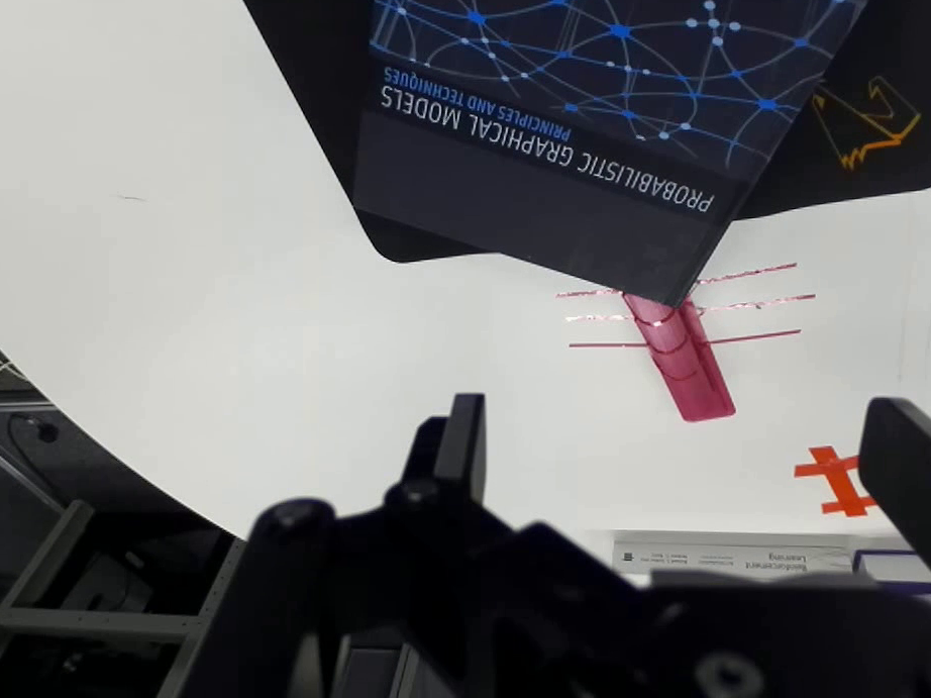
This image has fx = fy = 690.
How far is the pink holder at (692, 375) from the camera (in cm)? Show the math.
True size ≈ 4.5 cm
Edges: (655, 365), (708, 341)
Apparent size = sqrt((708 - 655)^2 + (365 - 341)^2) = 58 px
Distance = focal length * true size / apparent size = 690 * 4.5 / 58 = 53.5 cm
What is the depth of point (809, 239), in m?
0.45
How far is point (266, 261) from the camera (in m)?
0.53
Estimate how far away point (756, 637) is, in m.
0.08
